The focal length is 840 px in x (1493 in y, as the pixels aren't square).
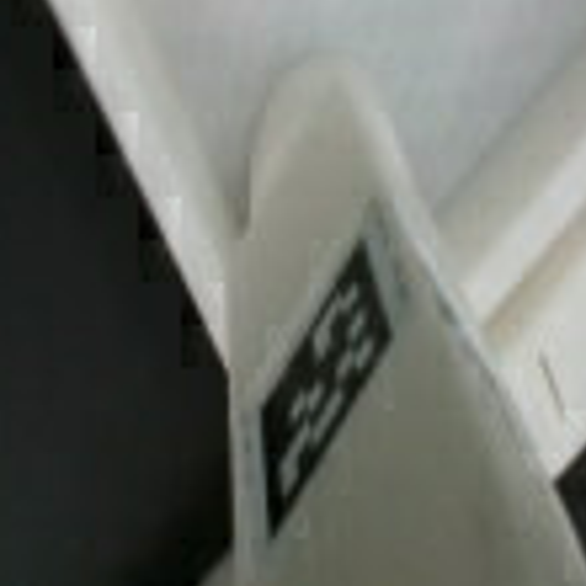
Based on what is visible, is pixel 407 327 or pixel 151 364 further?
pixel 151 364

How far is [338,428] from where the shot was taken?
0.100 meters

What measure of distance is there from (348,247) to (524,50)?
0.081 metres

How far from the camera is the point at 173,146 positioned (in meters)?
0.164

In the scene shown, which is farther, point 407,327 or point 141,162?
point 141,162

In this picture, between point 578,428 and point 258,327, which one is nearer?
point 258,327

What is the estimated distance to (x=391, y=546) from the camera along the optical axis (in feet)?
0.266

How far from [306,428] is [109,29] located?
0.232 feet

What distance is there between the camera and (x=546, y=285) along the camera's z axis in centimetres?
16.7

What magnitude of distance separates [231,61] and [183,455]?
0.179ft

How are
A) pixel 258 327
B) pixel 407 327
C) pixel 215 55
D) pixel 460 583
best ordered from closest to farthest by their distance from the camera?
pixel 460 583
pixel 407 327
pixel 258 327
pixel 215 55

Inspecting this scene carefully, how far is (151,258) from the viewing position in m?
0.191

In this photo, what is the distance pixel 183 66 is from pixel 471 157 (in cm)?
6.5

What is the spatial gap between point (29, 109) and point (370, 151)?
93 mm

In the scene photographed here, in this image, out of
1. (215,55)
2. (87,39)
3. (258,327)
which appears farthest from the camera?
(215,55)

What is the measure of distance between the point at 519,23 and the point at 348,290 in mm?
86

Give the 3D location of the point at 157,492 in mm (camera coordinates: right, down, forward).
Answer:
(-32, 27, 202)

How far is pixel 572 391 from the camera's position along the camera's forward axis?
0.560ft

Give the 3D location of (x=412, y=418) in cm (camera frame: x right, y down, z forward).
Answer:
(1.3, 0.7, 8.8)

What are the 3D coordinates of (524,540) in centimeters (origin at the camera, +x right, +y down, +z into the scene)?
(1.9, 1.1, 6.7)

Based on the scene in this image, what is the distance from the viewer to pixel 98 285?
191mm

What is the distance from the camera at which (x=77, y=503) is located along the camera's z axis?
0.202 metres

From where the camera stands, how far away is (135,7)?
177 millimetres
